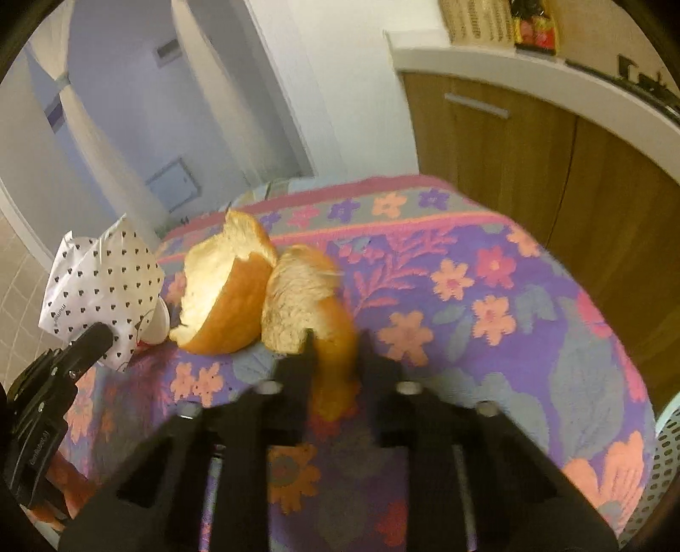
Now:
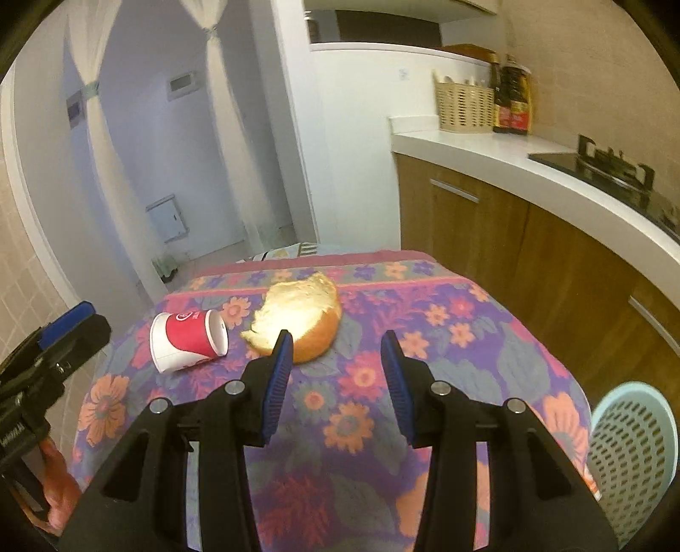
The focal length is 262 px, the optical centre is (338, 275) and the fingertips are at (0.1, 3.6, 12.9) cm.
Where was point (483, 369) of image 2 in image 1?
[526, 392]
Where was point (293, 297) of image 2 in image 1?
[218, 262]
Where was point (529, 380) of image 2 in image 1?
[595, 416]
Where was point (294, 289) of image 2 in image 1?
[214, 249]
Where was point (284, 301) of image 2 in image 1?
[208, 271]
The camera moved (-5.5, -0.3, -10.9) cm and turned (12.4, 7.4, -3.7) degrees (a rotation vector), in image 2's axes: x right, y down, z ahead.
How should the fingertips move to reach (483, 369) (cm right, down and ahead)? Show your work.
In image 1: (526, 392)
Lens distortion: large, but it has little effect on this depth
Without the rotation = (526, 392) rotated by (-12.4, -7.4, 3.7) degrees = (489, 467)
Disparity in y = 467 - 369 = 98 px
Pixels from centre = 467 - 275 = 192 px
Depth = (focal length × move down - pixels from centre × move ahead) / disparity = (262 × (-0.3) - 192 × (-10.9)) / 98 = (-78.6 - (-2092.8)) / 98 = 2014.2 / 98 = 20.6 cm
Right of the camera ≈ 13.6 cm
Down from the camera ≈ 8.7 cm
From the fingertips = (right, down, depth) - fingertips = (13.6, 8.7, 20.6) - (0.1, 3.6, 12.9) = (13.5, 5.1, 7.7) cm
Is that point where the fingertips would close? no
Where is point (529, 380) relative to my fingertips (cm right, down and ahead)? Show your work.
In image 1: (595, 416)
Lens distortion: too large to triangulate
Estimated depth ≈ 17.2 cm
Right of the camera ≈ 16.9 cm
Down from the camera ≈ 9.3 cm
From the fingertips = (right, down, depth) - fingertips = (16.9, 9.3, 17.2) - (0.1, 3.6, 12.9) = (16.8, 5.7, 4.3) cm
Is that point where the fingertips would close? no
